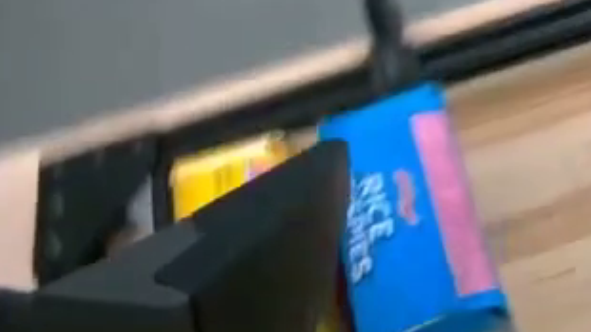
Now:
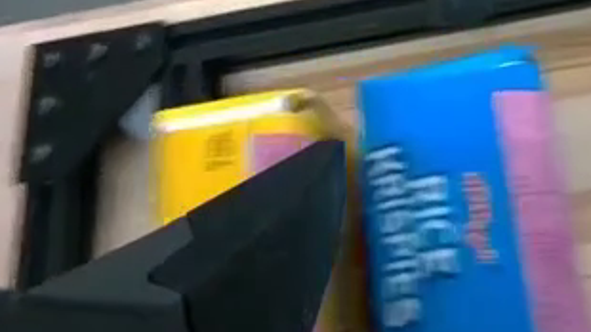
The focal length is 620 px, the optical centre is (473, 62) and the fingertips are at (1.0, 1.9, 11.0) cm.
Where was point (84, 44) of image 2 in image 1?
[87, 153]
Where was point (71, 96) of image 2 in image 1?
[77, 198]
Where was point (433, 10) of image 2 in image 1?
[377, 85]
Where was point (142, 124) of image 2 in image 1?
[140, 211]
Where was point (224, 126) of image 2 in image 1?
[225, 164]
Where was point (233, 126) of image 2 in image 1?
[232, 164]
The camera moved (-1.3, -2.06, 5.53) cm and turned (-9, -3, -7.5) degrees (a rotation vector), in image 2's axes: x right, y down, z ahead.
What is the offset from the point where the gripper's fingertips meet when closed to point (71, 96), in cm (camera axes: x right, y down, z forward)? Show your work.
Same point in image 1: (77, 198)
Lens distortion: small
Corrected for the turn = (77, 198) rotated by (9, 3, 7.5) degrees = (119, 48)
Parallax in x = 119 − 71 = 48 px
Pixels from centre = 119 − 473 = -354 px
Depth = (focal length × move right − pixels from centre × move ahead) / parallax = (620 × (-1.3) − (-354) × 5.53) / 48 = (-806 − (-1957.62)) / 48 = 1151.62 / 48 = 24.0 cm
Right of the camera = (x − centre x) × depth / focal length = (71 − 473) × 24.0 / 620 = -15.6 cm
Down from the camera = (y − centre y) × depth / focal length = (96 − 62) × 24.0 / 620 = 1.3 cm
Offset = (right, down, depth) − fingertips = (-15.6, 1.3, 24.0) − (1.0, 1.9, 11.0) = (-16.6, -0.6, 13.0) cm
If I closed now, would that point be between the fingertips? no
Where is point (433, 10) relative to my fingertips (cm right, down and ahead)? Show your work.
Same point in image 1: (377, 85)
Lens distortion: small
Corrected for the turn = (377, 85) rotated by (9, 3, 7.5) degrees = (414, -23)
Parallax in y = -23 − 10 = -33 px
Pixels from centre = -23 − 62 = -85 px
Depth = (focal length × move down − pixels from centre × move ahead) / parallax = (620 × (-2.06) − (-85) × 5.53) / (-33) = (-1277.2 − (-470.05)) / (-33) = -807.15 / (-33) = 24.5 cm
Right of the camera = (x − centre x) × depth / focal length = (433 − 473) × 24.5 / 620 = -1.6 cm
Down from the camera = (y − centre y) × depth / focal length = (10 − 62) × 24.5 / 620 = -2.1 cm
Offset = (right, down, depth) − fingertips = (-1.6, -2.1, 24.5) − (1.0, 1.9, 11.0) = (-2.6, -4.0, 13.5) cm
If I closed now, would that point be between the fingertips? no
